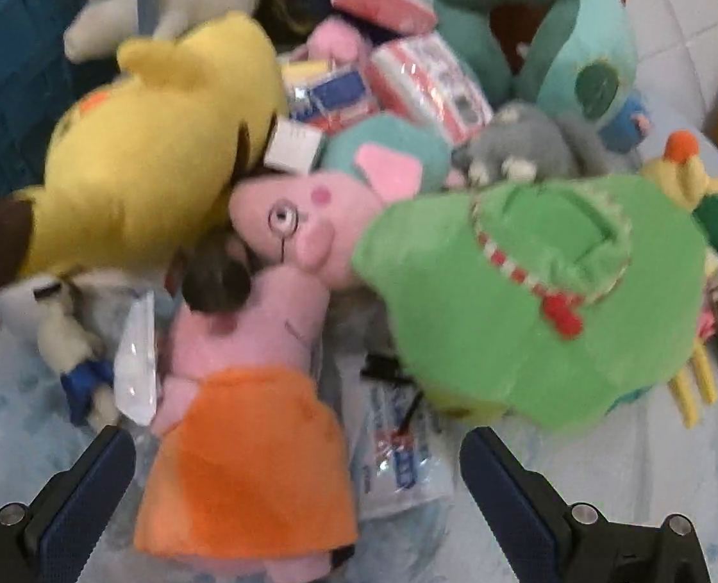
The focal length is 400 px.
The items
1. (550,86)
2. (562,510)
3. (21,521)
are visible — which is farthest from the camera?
(550,86)

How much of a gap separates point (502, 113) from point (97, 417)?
39.4 centimetres

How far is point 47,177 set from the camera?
17.4cm

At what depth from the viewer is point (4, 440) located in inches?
8.79

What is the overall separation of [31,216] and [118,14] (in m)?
0.337

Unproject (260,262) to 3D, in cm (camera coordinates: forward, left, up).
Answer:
(27.8, 7.0, 2.1)

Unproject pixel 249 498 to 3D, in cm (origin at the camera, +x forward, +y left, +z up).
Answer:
(15.2, 4.6, -9.1)

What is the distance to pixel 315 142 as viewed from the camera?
27.6 centimetres

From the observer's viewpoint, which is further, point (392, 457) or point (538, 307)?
point (392, 457)

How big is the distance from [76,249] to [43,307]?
14.5 cm

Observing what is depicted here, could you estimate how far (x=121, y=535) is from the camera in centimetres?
19.7

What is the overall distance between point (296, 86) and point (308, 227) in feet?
0.520

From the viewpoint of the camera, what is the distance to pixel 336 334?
28.1cm

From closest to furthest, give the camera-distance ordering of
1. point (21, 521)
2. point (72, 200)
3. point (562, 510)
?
point (21, 521)
point (562, 510)
point (72, 200)

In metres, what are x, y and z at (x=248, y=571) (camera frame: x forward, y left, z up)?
(0.162, 0.052, -0.146)

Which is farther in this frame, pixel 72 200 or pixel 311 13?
pixel 311 13

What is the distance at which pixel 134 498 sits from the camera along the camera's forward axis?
21.3 centimetres

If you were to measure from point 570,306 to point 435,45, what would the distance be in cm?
28.0

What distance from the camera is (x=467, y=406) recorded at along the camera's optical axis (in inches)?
8.08

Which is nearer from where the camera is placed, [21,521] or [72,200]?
[21,521]

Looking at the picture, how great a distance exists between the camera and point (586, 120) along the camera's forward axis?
0.299 m

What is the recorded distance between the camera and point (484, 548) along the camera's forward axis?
0.663 feet

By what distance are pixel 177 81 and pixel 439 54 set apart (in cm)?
23.8
